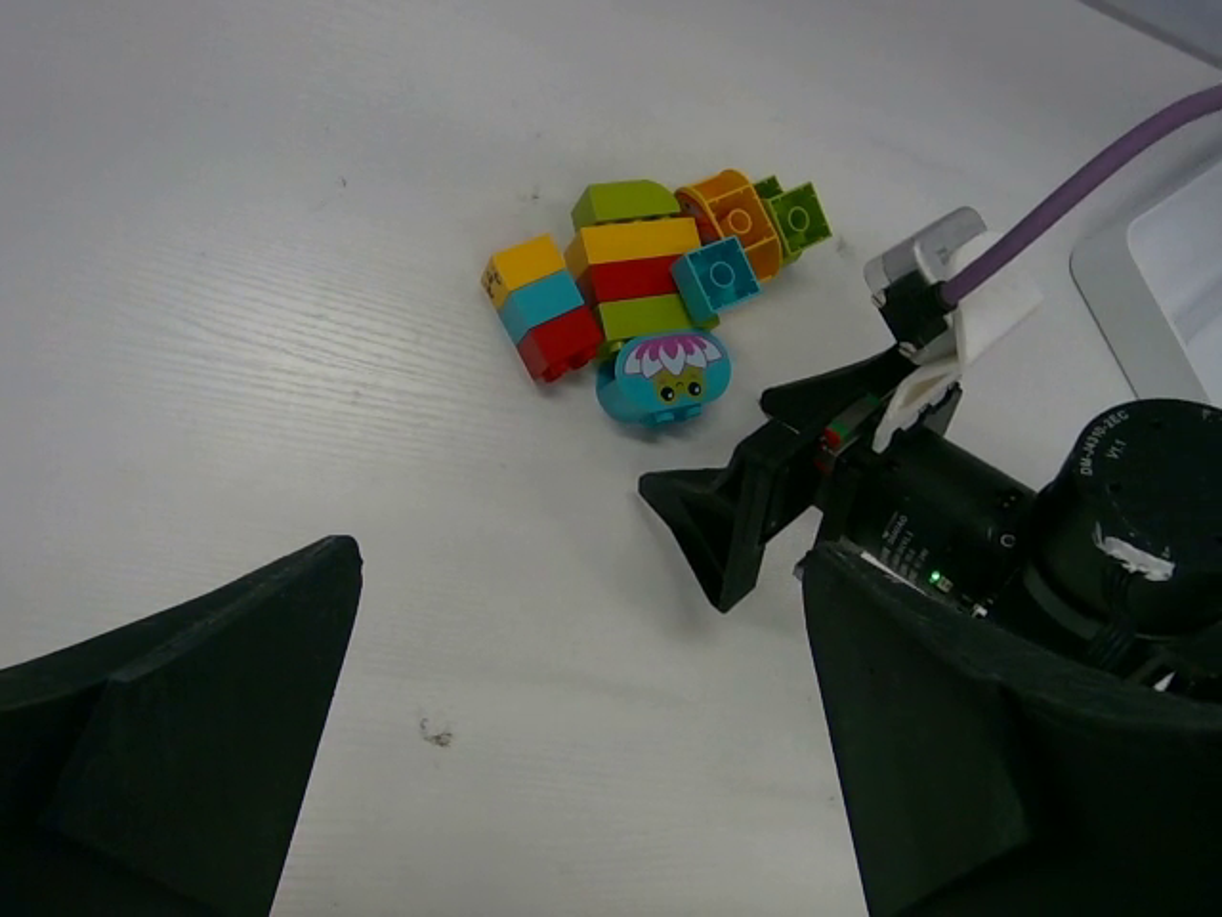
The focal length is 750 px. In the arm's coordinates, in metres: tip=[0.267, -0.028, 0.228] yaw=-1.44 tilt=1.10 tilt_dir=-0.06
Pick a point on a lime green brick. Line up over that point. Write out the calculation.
Lime green brick: pixel (613, 201)
Going straight down, the gripper lands at: (438, 584)
Gap right in the image ≈ 0.072 m
Gap up in the image ≈ 0.184 m
Image right, in the arm's axes = (cos(yaw), sin(yaw)) = (cos(-1.44), sin(-1.44)) = (0.130, -0.991)
Image up, in the arm's axes = (-sin(yaw), cos(yaw)) = (0.991, 0.130)
Move = gap right × image right + gap up × image up = 0.072 × (0.130, -0.991) + 0.184 × (0.991, 0.130) = (0.192, -0.047) m
Goal = tip + move = (0.267, -0.028) + (0.192, -0.047) = (0.459, -0.075) m
Distance to move = √(0.192² + (-0.047)²) = 0.198 m
Already lined up (within 0.02 m)? 0.198 ≥ 0.02, so no
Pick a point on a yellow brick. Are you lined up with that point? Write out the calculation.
Yellow brick: pixel (537, 258)
Going straight down, the gripper lands at: (438, 584)
Gap right in the image ≈ 0.035 m
Gap up in the image ≈ 0.150 m
Image right, in the arm's axes = (cos(yaw), sin(yaw)) = (cos(-1.44), sin(-1.44)) = (0.130, -0.991)
Image up, in the arm's axes = (-sin(yaw), cos(yaw)) = (0.991, 0.130)
Move = gap right × image right + gap up × image up = 0.035 × (0.130, -0.991) + 0.150 × (0.991, 0.130) = (0.153, -0.015) m
Goal = tip + move = (0.267, -0.028) + (0.153, -0.015) = (0.420, -0.043) m
Distance to move = √(0.153² + (-0.015)²) = 0.154 m
Lined up (within 0.02 m)? 0.154 ≥ 0.02, so no
